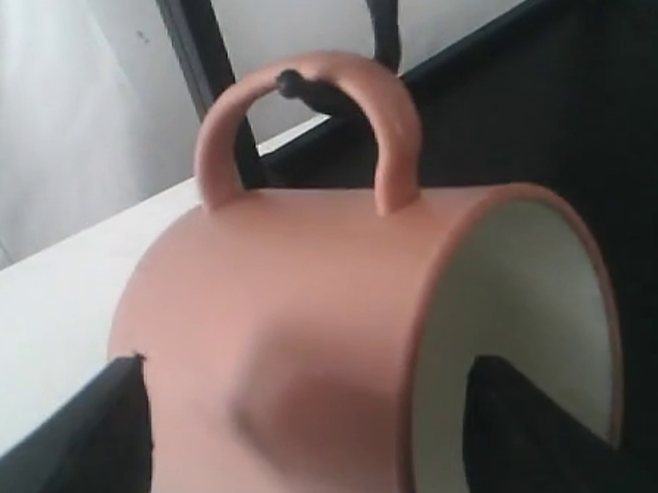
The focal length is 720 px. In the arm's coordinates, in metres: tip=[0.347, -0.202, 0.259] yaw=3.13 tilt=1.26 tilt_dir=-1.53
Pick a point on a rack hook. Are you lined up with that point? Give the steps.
Rack hook: at (294, 82)
Going straight down, the gripper lands at: (308, 411)
Offset right in the image ≈ 0.005 m
Offset up in the image ≈ 0.042 m
Image right, in the arm's axes = (cos(yaw), sin(yaw)) = (cos(3.13), sin(3.13)) = (-1.000, 0.012)
Image up, in the arm's axes = (-sin(yaw), cos(yaw)) = (-0.012, -1.000)
Move = offset right × image right + offset up × image up = 0.005 × (-1.000, 0.012) + 0.042 × (-0.012, -1.000) = (-0.006, -0.042) m
Target = tip + move = (0.347, -0.202) + (-0.006, -0.042) = (0.341, -0.244) m
Distance to move = √((-0.006)² + (-0.042)²) = 0.042 m
Lined up (within 0.02 m)? 0.042 ≥ 0.02, so no
